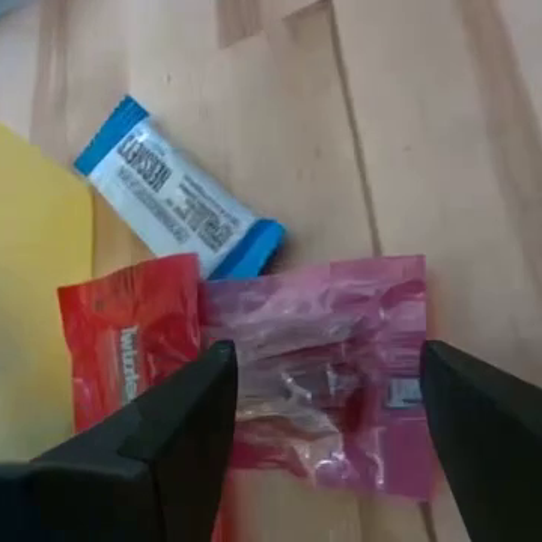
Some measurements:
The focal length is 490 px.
**Question:** Vector, fingertips to the red packet, camera axes x forward, y left, z up, cm.
**Answer:** 2.9, 5.6, -0.3

**Question:** Taking the camera as the origin, where is the blue-and-white bar? Express it as x, y, z in cm along x forward, y left, z up.
**Answer:** 15.2, 3.4, 2.7

